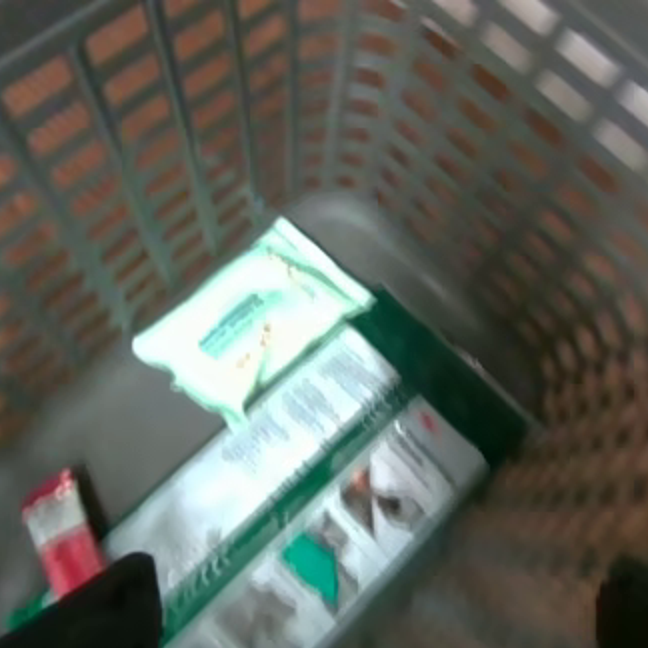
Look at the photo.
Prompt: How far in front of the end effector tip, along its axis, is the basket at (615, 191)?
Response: 24.5 cm.

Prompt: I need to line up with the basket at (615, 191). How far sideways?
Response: Right by 11.1 cm.

